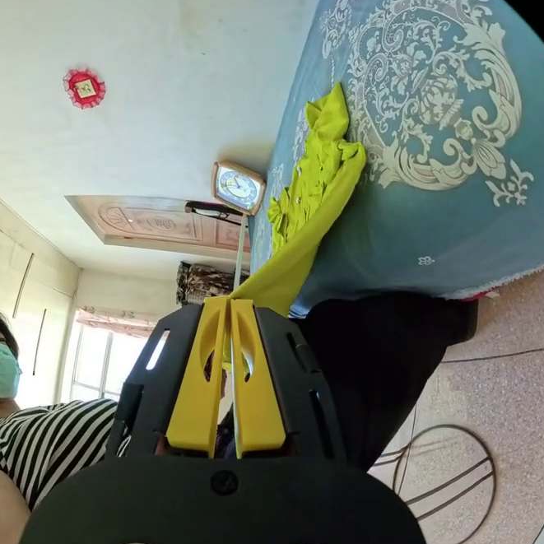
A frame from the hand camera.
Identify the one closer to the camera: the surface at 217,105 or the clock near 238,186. The surface at 217,105
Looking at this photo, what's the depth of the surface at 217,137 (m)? Approximately 1.17 metres
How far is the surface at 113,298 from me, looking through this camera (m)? Approximately 3.07 metres
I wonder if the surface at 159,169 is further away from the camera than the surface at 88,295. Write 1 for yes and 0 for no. 0
